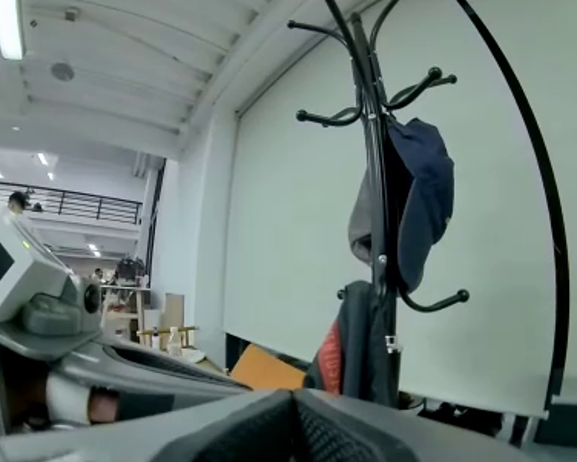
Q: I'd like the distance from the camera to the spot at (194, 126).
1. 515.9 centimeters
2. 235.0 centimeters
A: 2.
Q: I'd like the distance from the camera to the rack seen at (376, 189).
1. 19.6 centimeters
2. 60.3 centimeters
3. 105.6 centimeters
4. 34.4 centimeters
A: 4.
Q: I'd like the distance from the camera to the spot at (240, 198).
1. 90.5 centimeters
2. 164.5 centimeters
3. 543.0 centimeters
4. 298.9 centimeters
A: 2.
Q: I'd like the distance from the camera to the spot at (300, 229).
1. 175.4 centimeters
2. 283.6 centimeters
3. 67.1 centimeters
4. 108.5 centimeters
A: 4.
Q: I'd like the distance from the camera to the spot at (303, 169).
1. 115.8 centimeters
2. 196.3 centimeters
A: 1.
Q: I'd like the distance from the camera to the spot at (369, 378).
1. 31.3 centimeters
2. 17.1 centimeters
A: 2.
